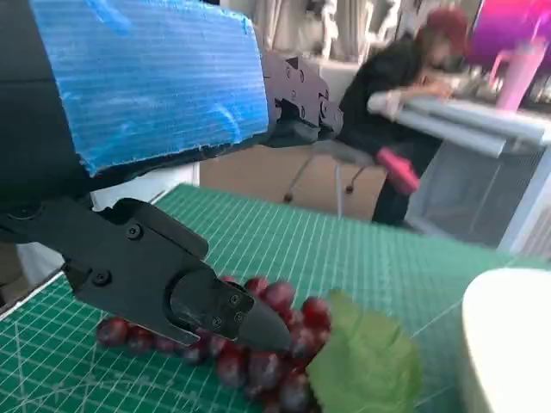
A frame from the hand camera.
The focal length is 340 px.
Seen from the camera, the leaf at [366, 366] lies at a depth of 0.15 m.
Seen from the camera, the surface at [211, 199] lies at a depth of 0.42 m.
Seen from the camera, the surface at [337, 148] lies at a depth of 2.06 m.
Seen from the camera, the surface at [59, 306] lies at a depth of 0.24 m.
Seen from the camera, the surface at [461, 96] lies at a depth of 1.63 m.
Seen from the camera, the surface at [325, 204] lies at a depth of 2.15 m.
